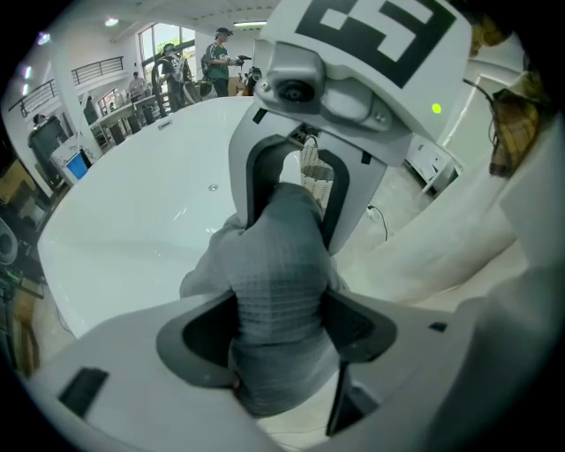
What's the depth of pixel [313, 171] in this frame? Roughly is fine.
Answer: 79 centimeters
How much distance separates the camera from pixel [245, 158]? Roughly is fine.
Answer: 10 centimeters
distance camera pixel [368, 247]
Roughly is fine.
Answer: 84 centimeters
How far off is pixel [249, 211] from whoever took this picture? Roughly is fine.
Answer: 12 centimeters
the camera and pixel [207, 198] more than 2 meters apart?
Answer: no
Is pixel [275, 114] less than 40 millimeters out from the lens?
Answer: no
